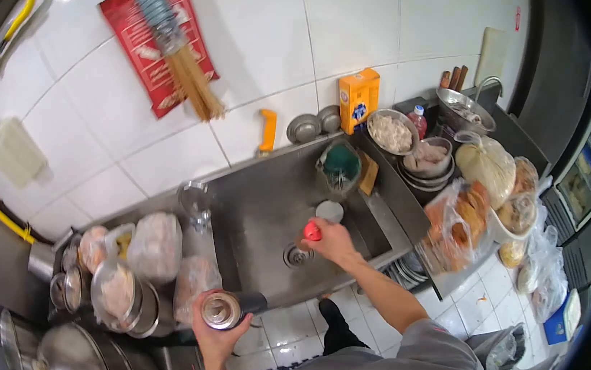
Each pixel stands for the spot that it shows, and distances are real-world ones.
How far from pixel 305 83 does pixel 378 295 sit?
532 millimetres

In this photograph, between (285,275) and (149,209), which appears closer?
(149,209)

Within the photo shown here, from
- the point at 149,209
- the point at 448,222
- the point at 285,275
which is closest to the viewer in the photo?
the point at 448,222

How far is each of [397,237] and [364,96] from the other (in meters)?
0.41

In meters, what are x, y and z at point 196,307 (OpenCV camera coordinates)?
(-0.153, 0.201, 0.295)

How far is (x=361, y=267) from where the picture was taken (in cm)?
44.0

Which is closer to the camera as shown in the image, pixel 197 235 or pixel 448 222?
pixel 448 222

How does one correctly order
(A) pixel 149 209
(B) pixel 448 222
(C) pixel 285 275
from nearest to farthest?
(B) pixel 448 222 < (A) pixel 149 209 < (C) pixel 285 275

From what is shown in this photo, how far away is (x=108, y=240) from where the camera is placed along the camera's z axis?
1.612ft

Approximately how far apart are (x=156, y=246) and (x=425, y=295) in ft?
4.14

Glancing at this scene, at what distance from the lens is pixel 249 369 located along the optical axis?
39.30 inches

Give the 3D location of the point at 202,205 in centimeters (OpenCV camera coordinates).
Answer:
(-30.3, 6.9, 68.4)

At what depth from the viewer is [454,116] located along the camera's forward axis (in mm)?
578

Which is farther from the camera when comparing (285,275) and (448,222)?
(285,275)

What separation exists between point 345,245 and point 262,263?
439mm

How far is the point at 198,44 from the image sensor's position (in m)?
0.33

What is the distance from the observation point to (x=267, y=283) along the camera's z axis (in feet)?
2.54

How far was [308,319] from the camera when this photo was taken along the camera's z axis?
1200 mm

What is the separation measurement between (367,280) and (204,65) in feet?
1.82

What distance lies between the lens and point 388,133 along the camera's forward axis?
60.1 centimetres

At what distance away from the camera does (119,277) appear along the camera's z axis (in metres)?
0.38

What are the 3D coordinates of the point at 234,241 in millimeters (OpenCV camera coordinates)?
(-248, 235, 879)

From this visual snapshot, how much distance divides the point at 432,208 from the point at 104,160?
911mm
